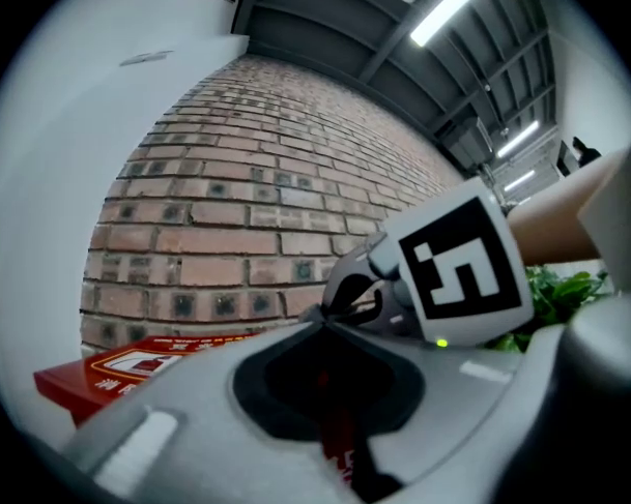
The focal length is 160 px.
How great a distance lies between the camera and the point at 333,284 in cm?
17.2

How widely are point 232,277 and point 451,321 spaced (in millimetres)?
292

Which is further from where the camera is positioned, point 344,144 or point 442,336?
point 344,144

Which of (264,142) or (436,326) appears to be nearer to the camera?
(436,326)

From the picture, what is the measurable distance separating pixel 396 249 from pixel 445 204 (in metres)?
0.04

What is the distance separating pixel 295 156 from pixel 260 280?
0.37m

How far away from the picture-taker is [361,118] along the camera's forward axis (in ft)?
2.59

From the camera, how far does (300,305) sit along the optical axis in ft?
0.95

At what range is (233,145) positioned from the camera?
34.5 cm

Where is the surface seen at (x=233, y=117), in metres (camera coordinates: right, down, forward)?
(-0.272, -0.444, 0.381)

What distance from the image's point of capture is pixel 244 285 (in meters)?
0.26

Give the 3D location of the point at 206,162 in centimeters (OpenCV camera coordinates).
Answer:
(-26.2, -21.3, 29.9)

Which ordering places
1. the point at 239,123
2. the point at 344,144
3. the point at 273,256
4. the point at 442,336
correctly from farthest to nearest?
the point at 344,144 > the point at 239,123 > the point at 273,256 > the point at 442,336

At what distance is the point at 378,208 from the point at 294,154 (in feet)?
1.05

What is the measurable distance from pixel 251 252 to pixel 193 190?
19.0 centimetres

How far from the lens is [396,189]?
598mm

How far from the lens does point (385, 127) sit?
939 mm

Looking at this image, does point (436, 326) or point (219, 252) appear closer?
point (436, 326)

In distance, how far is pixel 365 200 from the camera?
0.48 m

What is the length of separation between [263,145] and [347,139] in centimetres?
40.4

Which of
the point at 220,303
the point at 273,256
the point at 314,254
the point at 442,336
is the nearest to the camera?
the point at 442,336

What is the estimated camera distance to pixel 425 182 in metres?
0.83

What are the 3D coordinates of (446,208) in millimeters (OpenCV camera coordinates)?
(62, -20, 60)
